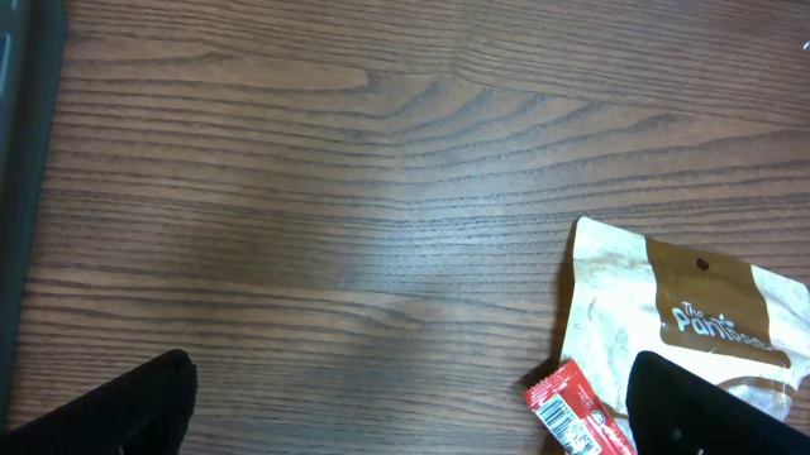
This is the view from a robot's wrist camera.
### How far back from the lens is the red packet at 563,402?
A: 21 cm B: 93 cm C: 44 cm
A: 21 cm

### does the gripper need to shift right to line up with the red packet at 563,402
A: No B: Yes
B: Yes

